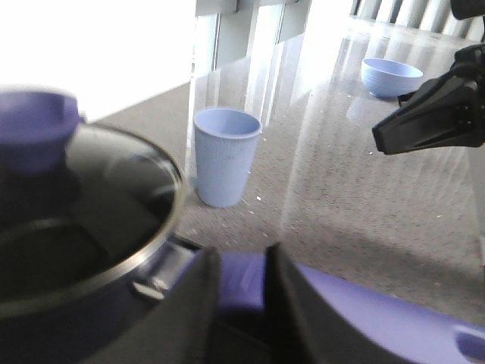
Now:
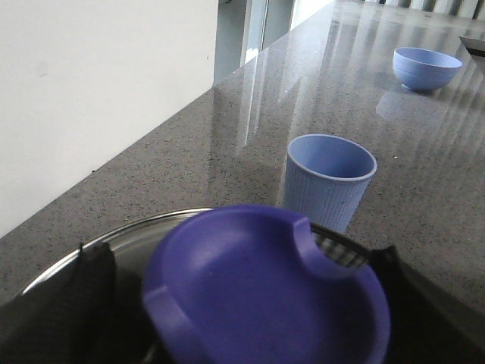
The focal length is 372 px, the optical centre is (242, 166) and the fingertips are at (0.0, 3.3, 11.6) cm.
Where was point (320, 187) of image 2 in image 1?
[210, 143]
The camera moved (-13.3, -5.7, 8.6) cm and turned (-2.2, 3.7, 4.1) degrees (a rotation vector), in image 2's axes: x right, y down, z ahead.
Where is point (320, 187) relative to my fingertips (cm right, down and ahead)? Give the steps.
Same point in image 1: (210, 143)
Lens distortion: small
Without the rotation = (210, 143) rotated by (2.2, -3.7, -4.1) degrees = (183, 132)
Parallax in x = 183 − 320 = -137 px
Pixels from centre = 183 − 242 = -59 px
Depth = (focal length × move right − pixels from centre × move ahead) ÷ parallax = (372 × (-13.3) − (-59) × 8.6) ÷ (-137) = (-4947.6 − (-507.4)) ÷ (-137) = -4440.2 ÷ (-137) = 32.4 cm
Right of the camera = (x − centre x) × depth ÷ focal length = (320 − 242) × 32.4 ÷ 372 = 6.8 cm
Down from the camera = (y − centre y) × depth ÷ focal length = (187 − 166) × 32.4 ÷ 372 = 1.8 cm
From the fingertips = (right, down, depth) − fingertips = (6.8, 1.8, 32.4) − (0.0, 3.3, 11.6) = (6.8, -1.5, 20.8) cm
Between the fingers? no
